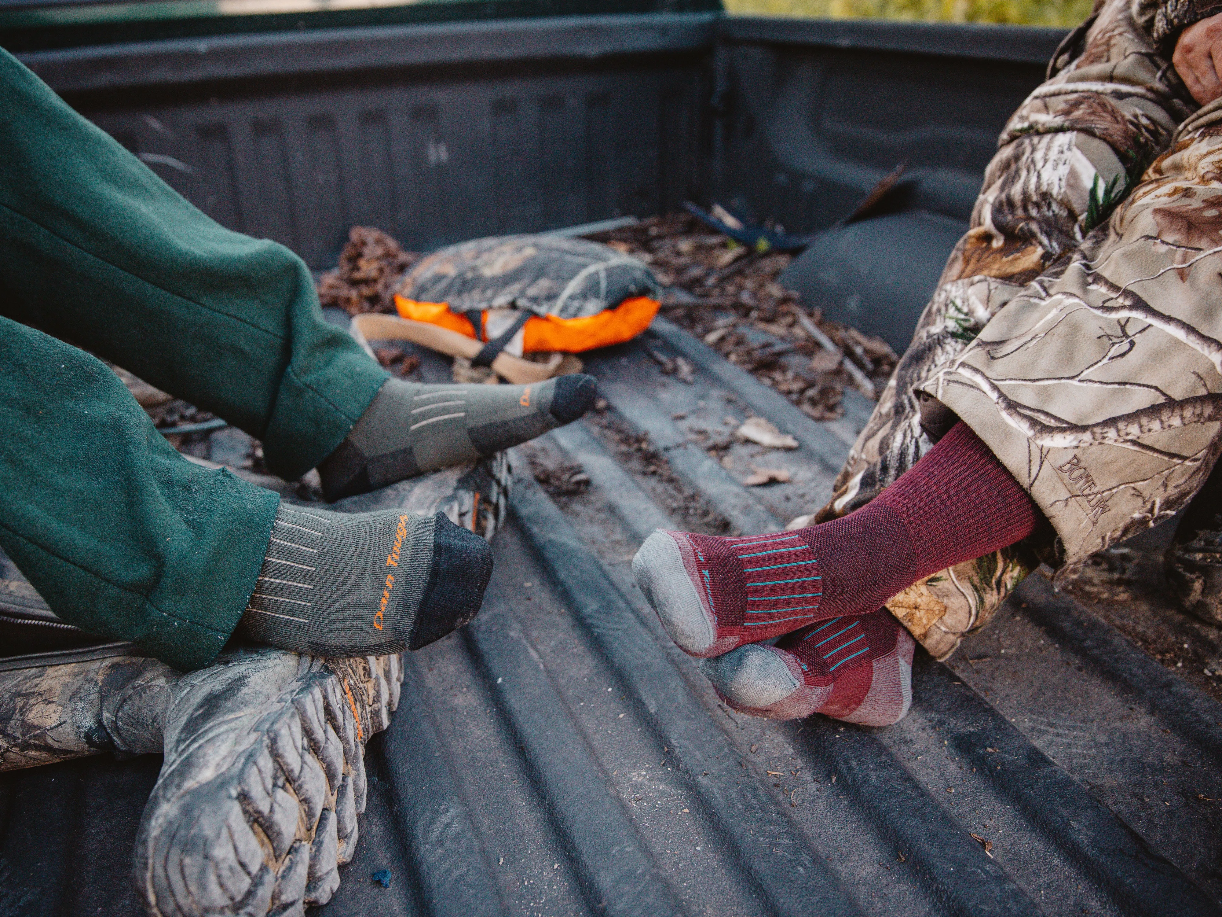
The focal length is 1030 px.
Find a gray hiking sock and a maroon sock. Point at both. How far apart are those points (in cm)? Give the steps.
Gray hiking sock: at (448, 427), depth ≈ 97.3 cm
Maroon sock: at (835, 554), depth ≈ 81.8 cm
Offset in the image plane ≈ 34.7 cm
Depth offset = 97.3 − 81.8 = 15.5 cm
Straight-line distance = √(offset in the image plane² + depth offset²) = √(34.7² + 15.5²) = 38.0 cm
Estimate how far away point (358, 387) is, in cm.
96.0
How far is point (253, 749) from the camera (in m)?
0.712
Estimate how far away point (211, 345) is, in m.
0.915
